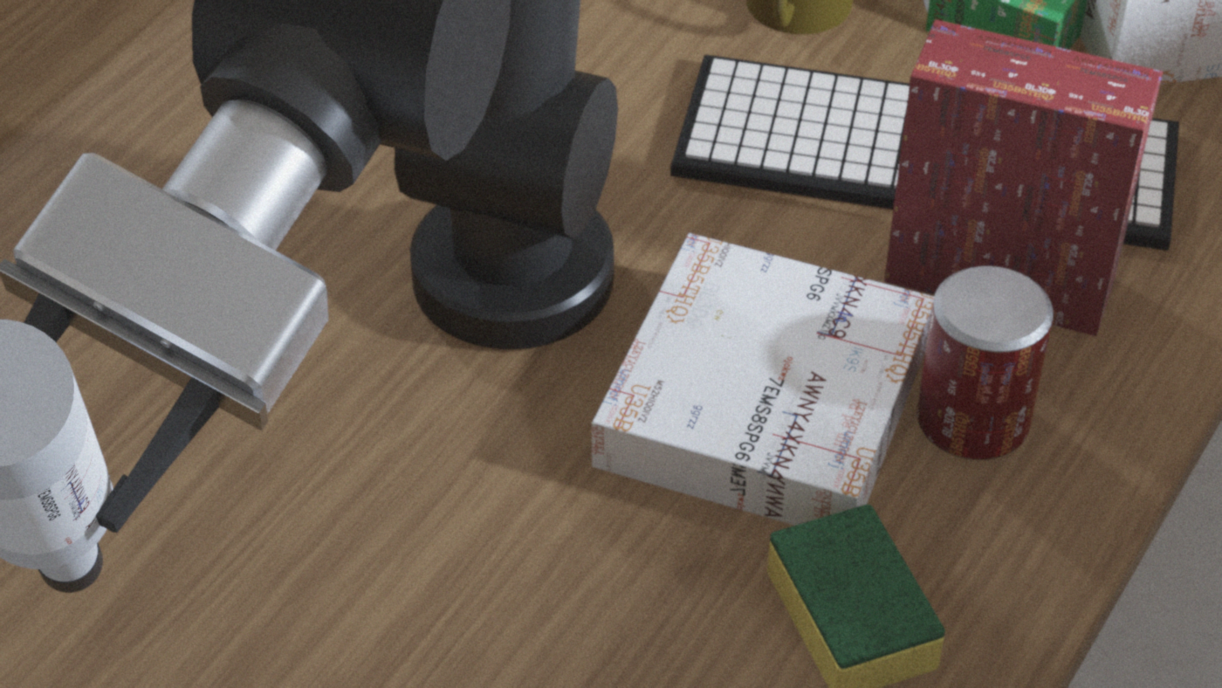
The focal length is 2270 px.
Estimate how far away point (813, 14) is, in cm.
175.1
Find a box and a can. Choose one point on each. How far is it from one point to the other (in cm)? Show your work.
Box: pixel (763, 383), depth ≈ 145.0 cm
Can: pixel (984, 361), depth ≈ 139.3 cm
Difference across the image ≈ 13.3 cm
Depth difference = 145.0 − 139.3 = 5.7 cm
Straight-line distance = √(difference across the image² + depth difference²) = √(13.3² + 5.7²) = 14.5 cm
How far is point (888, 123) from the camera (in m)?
1.666
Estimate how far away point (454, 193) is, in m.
1.459
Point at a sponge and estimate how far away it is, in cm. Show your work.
Pixel: (854, 600)
Edge pixels: (799, 630), (909, 570)
Size in pixels = √((909 − 799)² + (630 − 570)²) = 125 px
Actual size ≈ 7.5 cm
Depth = focal length × actual size ÷ size in pixels = 2270 × 7.5 ÷ 125 = 136.2 cm
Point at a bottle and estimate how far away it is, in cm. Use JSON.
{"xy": [47, 464], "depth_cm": 86.8}
